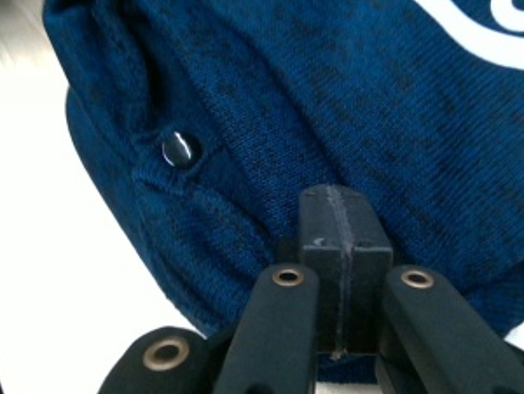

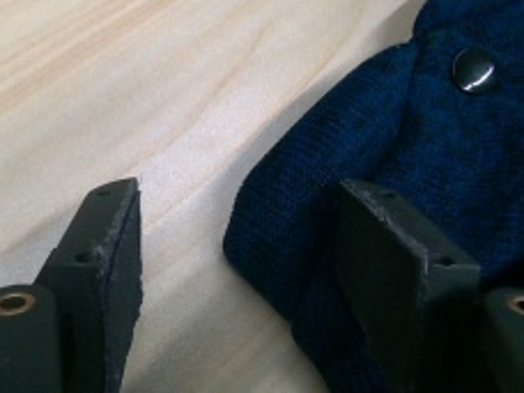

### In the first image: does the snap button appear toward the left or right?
left

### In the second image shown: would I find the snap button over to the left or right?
right

